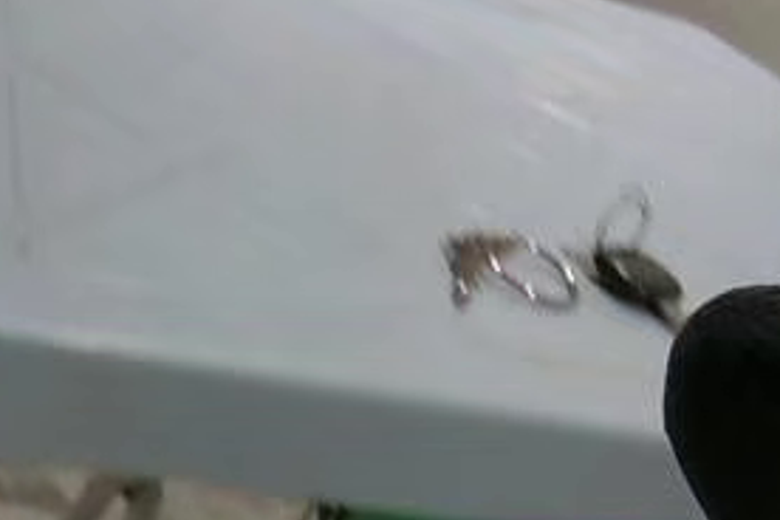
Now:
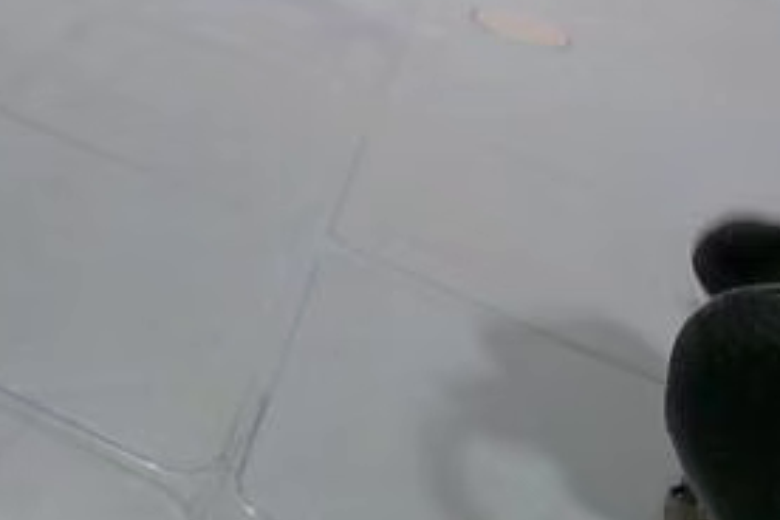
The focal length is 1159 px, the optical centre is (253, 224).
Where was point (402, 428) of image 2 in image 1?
[294, 179]
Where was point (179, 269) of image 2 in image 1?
[204, 104]
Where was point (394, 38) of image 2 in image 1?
[429, 64]
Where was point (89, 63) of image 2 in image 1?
[201, 25]
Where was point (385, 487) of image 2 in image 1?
[267, 189]
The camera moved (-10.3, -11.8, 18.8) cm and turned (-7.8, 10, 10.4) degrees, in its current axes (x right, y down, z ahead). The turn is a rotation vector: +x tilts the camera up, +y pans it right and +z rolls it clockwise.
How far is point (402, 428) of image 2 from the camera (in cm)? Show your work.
Match in image 1: (294, 179)
Lens distortion: small
Corrected for the turn = (294, 179) rotated by (7.8, -10, -10.4) degrees = (67, 30)
Parallax in y = 30 - 428 = -398 px
Pixels from centre = 30 - 224 = -194 px
Depth = (focal length * move down - pixels from centre * move ahead) / parallax = (1159 * (-11.8) - (-194) * 18.8) / (-398) = (-13676.2 - (-3647.2)) / (-398) = -10029 / (-398) = 25.2 cm
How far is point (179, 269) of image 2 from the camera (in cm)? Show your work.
Match in image 1: (204, 104)
Lens distortion: small
Corrected for the turn = (204, 104) rotated by (7.8, -10, -10.4) degrees = (-42, -33)
Parallax in y = -33 - 269 = -302 px
Pixels from centre = -33 - 224 = -257 px
Depth = (focal length * move down - pixels from centre * move ahead) / parallax = (1159 * (-11.8) - (-257) * 18.8) / (-302) = (-13676.2 - (-4831.6)) / (-302) = -8844.6 / (-302) = 29.3 cm
